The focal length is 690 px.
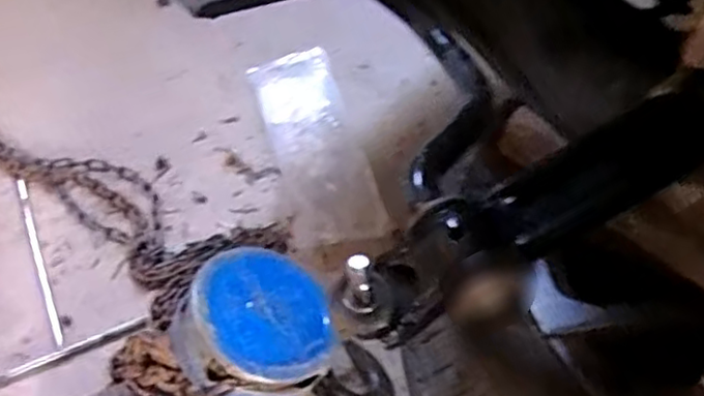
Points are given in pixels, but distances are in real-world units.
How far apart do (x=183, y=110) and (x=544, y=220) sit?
2.518ft

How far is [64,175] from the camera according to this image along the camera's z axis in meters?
0.907

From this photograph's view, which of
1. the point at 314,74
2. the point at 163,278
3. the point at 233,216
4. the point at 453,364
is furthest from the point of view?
the point at 314,74

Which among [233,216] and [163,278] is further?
[233,216]

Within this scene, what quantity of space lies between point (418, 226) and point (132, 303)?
426mm

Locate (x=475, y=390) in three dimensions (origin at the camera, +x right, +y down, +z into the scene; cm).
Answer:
(9.0, 14.0, 50.8)

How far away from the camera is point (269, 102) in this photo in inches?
39.74

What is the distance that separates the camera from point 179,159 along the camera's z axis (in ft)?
3.128

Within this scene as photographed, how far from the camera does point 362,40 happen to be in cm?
109.4

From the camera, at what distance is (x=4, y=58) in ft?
3.438

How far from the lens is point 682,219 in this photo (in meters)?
0.521

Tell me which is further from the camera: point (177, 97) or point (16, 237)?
point (177, 97)

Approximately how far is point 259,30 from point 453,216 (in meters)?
0.735

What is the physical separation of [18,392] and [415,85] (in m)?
0.701

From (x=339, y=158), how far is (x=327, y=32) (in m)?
0.264

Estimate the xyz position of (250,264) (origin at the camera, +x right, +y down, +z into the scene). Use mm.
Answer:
(-95, 61, 633)

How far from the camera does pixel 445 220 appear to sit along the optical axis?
46.9 cm

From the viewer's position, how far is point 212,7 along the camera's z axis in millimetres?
694

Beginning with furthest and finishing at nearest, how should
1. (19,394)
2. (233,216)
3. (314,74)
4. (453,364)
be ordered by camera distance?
(314,74) > (233,216) > (19,394) > (453,364)

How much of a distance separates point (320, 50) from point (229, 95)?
16.5cm

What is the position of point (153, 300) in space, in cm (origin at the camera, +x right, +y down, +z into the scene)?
(-22.5, 11.6, 76.8)

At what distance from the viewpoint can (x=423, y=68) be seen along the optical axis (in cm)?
107.5

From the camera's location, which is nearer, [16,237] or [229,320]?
[229,320]
